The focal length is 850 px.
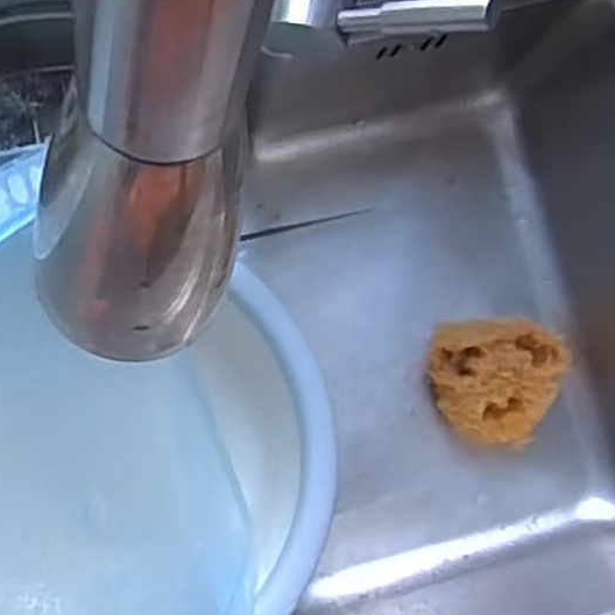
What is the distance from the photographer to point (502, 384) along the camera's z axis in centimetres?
64.2

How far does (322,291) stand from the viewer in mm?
672

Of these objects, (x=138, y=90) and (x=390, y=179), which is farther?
(x=390, y=179)

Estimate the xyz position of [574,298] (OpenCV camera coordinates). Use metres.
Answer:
(0.209, -0.006, 0.680)

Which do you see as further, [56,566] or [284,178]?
[284,178]

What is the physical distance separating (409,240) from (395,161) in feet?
0.208

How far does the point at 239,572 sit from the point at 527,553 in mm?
249

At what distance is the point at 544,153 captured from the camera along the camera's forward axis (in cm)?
66.5

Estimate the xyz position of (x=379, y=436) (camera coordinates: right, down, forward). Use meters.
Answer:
(0.056, 0.101, 0.667)

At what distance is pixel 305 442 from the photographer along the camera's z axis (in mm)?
543

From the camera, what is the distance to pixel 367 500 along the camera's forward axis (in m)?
0.663

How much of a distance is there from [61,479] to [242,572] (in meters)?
0.144

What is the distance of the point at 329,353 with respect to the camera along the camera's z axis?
67.1cm

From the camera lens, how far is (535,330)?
64.4 centimetres

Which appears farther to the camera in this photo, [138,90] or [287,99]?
[287,99]

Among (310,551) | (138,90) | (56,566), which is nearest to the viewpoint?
(138,90)

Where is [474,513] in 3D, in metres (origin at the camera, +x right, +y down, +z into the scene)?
(0.129, 0.160, 0.662)

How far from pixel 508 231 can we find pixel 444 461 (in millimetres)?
190

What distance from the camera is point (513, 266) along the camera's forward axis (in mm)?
686

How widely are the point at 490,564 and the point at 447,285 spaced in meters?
0.216

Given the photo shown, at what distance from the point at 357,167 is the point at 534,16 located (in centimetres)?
16.4

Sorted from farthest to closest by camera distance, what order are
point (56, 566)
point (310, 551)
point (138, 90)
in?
point (310, 551)
point (56, 566)
point (138, 90)

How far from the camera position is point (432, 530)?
25.95 inches
